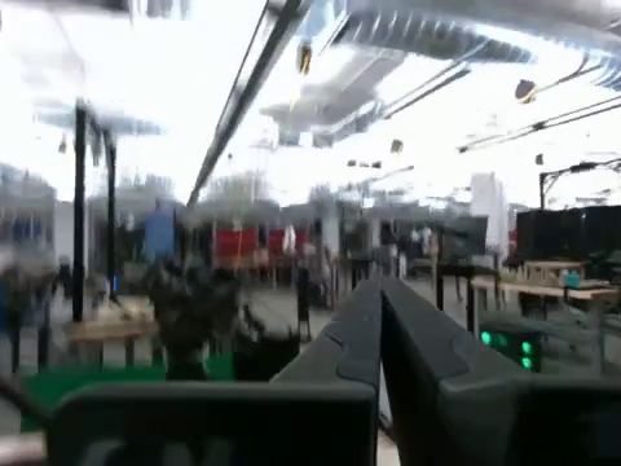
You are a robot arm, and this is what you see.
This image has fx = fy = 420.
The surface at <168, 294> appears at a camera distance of 62 cm.
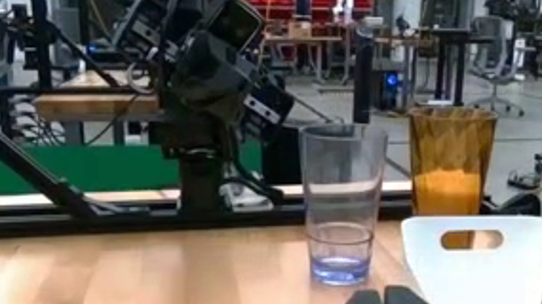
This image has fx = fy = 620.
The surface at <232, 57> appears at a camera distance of 61 cm.
